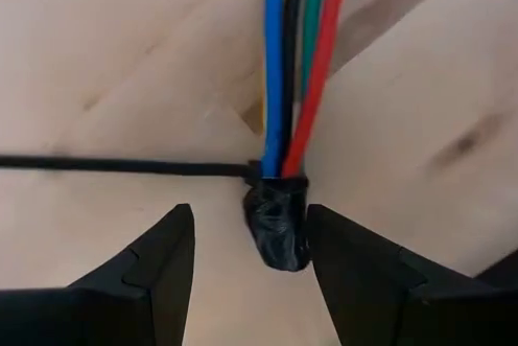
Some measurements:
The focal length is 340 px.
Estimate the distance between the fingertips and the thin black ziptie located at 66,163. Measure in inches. ~2.7 inches
